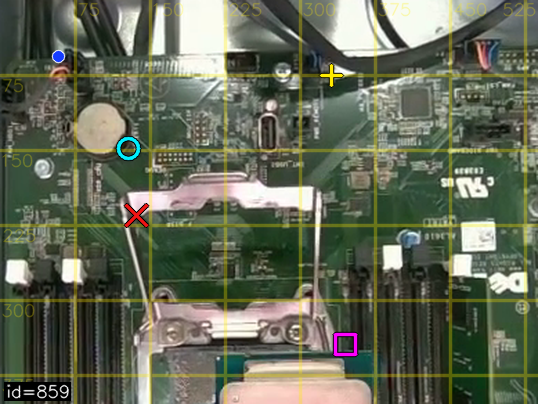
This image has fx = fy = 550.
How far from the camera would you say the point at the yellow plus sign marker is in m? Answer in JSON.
{"result_m": 0.218}

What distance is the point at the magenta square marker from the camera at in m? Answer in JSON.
{"result_m": 0.209}

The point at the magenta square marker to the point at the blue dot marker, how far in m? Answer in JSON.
{"result_m": 0.170}

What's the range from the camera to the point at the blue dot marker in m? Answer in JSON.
{"result_m": 0.236}

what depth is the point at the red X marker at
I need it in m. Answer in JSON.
{"result_m": 0.211}

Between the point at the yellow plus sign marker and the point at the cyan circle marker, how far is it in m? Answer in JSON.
{"result_m": 0.085}

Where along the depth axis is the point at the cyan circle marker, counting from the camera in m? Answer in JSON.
{"result_m": 0.216}

